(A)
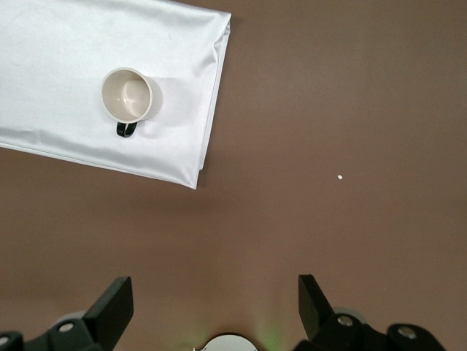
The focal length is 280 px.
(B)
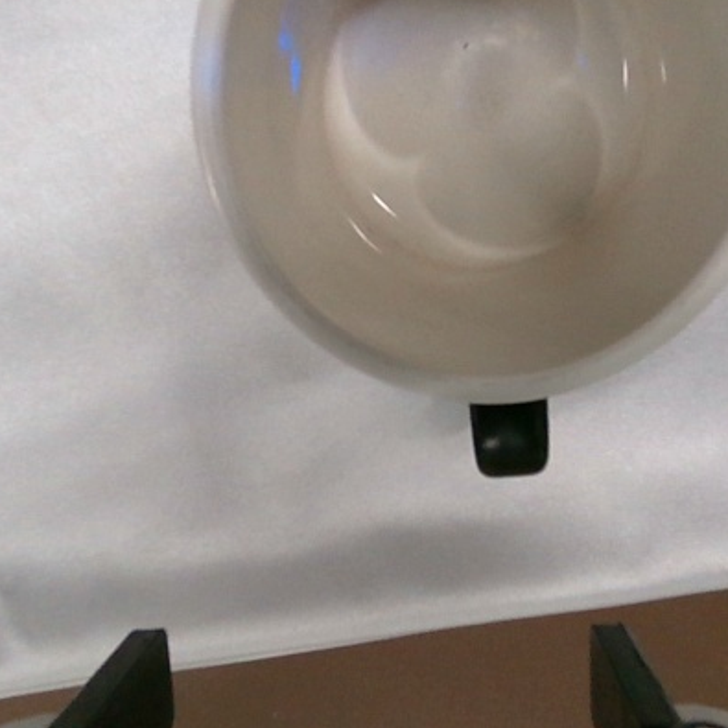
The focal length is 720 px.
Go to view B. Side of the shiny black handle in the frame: right.
